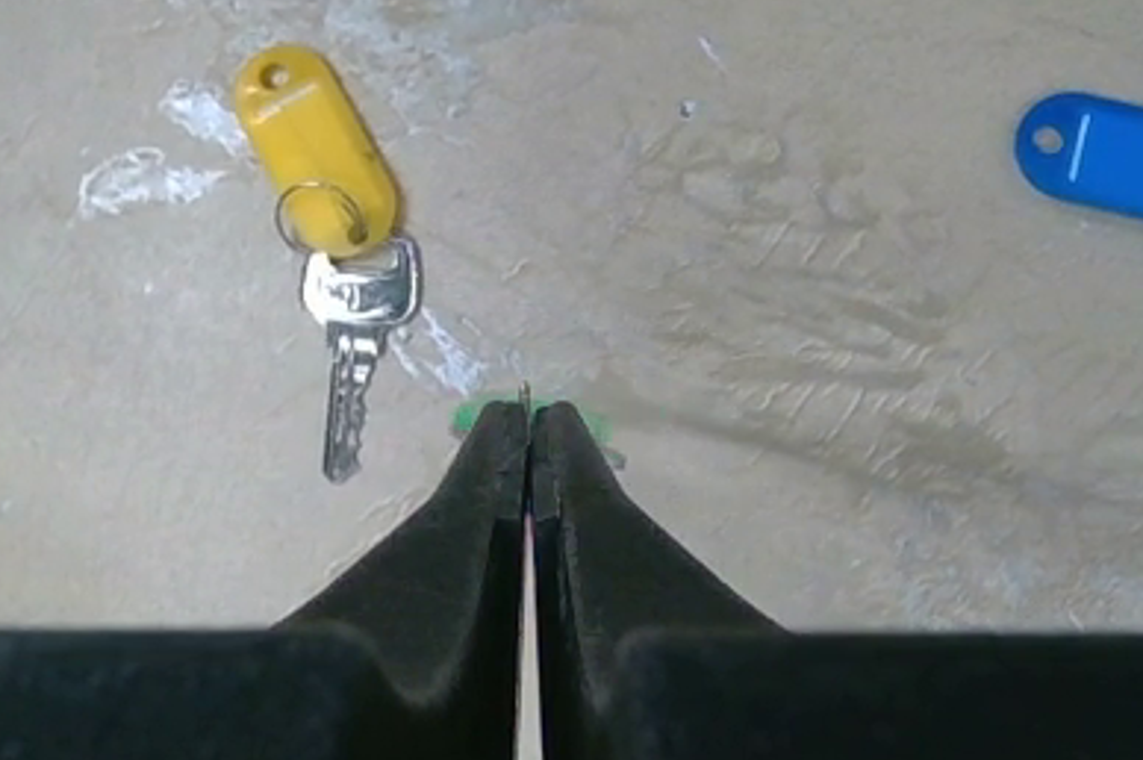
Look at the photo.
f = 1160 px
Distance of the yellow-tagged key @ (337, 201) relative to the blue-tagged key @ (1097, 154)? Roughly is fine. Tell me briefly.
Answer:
0.15 m or so.
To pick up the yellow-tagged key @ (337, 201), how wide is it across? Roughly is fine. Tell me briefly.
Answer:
roughly 0.02 m
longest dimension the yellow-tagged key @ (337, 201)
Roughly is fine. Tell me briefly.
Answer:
close to 0.05 m
